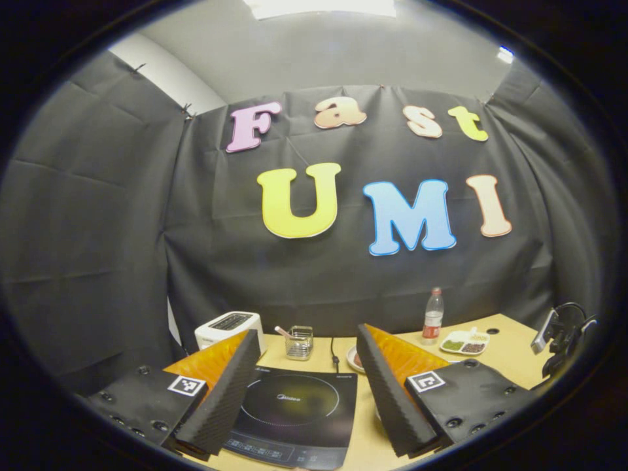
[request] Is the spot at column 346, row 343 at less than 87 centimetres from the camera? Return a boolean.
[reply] true
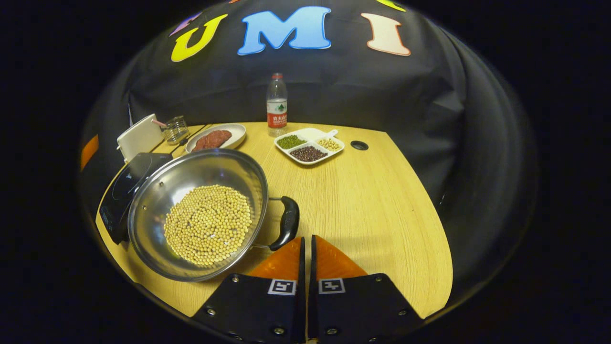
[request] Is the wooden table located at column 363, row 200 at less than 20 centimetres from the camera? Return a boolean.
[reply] false
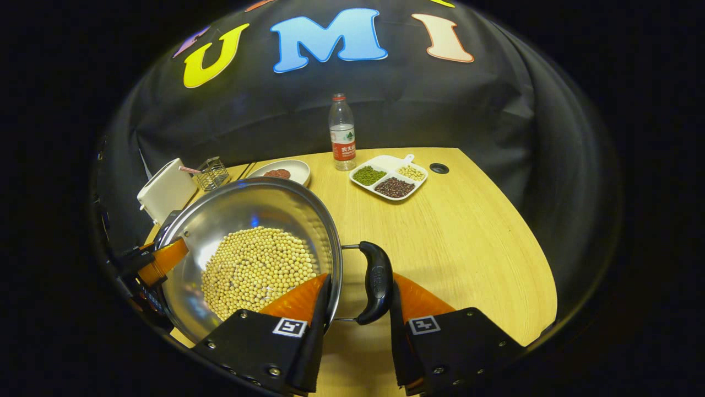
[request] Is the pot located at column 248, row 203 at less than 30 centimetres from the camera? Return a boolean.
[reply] true
